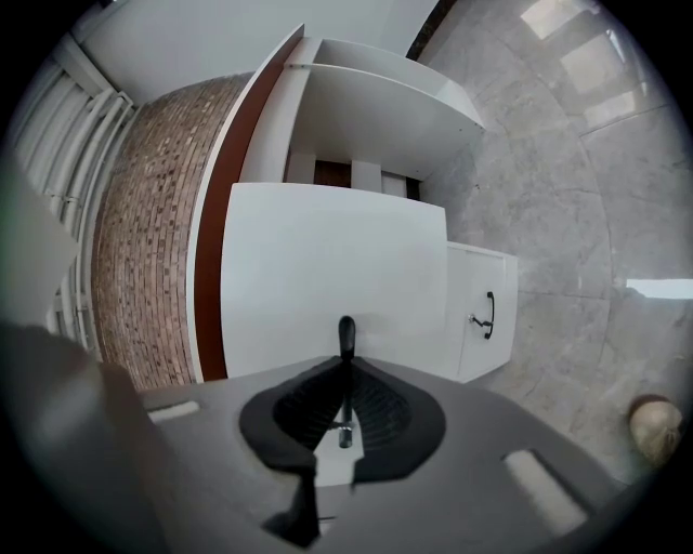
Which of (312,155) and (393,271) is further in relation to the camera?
(312,155)

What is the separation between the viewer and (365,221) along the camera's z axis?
12.8 cm

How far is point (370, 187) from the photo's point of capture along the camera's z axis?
29.40 inches

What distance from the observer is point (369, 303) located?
12.5 centimetres

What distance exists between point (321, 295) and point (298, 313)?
2.1 cm

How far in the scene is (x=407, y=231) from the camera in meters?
0.135

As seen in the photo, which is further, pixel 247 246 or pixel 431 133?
pixel 431 133

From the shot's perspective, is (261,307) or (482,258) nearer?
(261,307)

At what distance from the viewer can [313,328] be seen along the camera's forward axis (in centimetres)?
11.7

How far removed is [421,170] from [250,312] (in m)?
1.001

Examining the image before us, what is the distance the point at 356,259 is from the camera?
0.410 feet

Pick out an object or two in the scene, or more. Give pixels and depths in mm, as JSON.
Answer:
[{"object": "black handle", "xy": [491, 310], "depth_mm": 337}]

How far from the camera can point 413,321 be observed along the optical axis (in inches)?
5.20

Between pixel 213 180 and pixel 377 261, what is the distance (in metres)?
0.246

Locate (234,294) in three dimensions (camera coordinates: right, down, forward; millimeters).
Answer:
(-83, 14, 106)

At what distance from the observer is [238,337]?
106 mm

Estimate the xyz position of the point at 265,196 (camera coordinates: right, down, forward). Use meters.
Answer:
(-0.064, -0.062, 0.113)

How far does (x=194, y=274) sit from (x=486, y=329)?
0.588 meters
